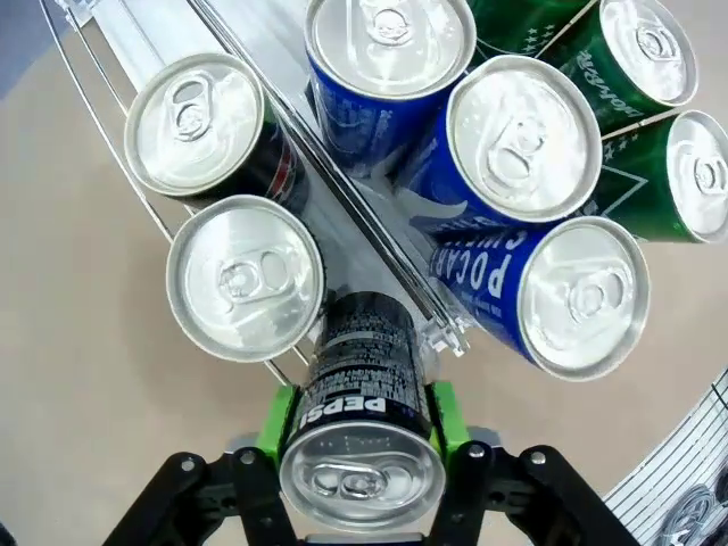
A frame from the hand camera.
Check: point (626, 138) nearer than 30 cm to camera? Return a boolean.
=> True
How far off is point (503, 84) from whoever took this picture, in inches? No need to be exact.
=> ~4 in
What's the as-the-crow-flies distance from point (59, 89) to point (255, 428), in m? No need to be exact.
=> ~0.30 m
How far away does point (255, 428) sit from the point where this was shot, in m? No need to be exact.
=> ~0.26 m
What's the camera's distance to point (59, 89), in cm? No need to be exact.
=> ~23 cm
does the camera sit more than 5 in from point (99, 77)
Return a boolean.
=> True
